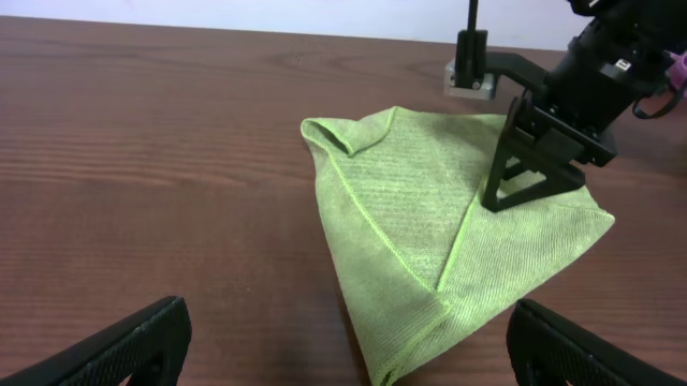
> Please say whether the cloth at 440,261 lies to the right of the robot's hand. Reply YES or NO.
YES.
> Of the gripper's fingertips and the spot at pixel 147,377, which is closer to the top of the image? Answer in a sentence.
The gripper's fingertips are closer to the top edge than the spot at pixel 147,377.
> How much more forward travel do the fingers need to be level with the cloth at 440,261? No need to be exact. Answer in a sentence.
The gripper's remaining advance to be level with the cloth at 440,261 is 15 cm.
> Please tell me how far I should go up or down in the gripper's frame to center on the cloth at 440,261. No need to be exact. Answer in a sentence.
For the arm to point straight at the cloth at 440,261, its up/down shift in gripper coordinates is 10 cm down.
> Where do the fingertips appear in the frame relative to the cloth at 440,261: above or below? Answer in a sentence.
In the frame, the fingertips are below the cloth at 440,261.
